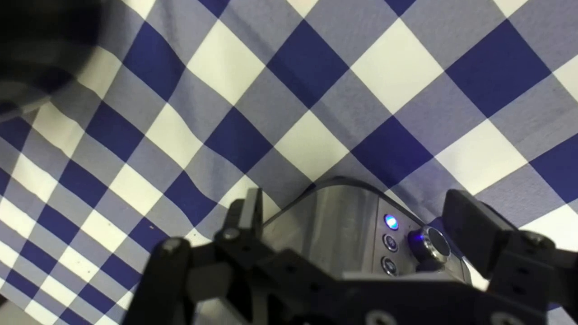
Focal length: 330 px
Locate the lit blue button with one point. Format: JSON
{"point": [391, 221]}

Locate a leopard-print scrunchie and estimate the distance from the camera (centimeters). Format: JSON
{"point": null, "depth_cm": null}

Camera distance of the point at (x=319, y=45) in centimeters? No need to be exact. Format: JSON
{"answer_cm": 22}

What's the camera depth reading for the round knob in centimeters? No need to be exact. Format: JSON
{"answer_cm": 21}

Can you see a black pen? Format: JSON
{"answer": false}

